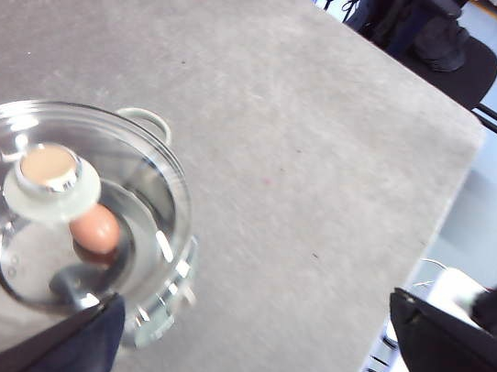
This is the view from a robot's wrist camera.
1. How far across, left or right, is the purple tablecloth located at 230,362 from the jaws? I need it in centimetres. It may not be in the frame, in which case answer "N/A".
N/A
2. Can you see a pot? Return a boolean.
true
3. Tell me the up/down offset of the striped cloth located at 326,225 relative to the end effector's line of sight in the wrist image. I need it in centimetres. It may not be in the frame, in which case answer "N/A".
N/A
